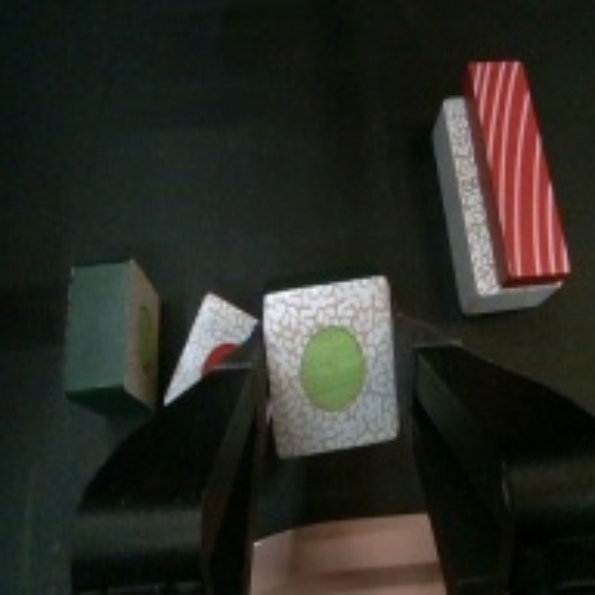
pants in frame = no
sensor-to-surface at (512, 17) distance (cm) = 24
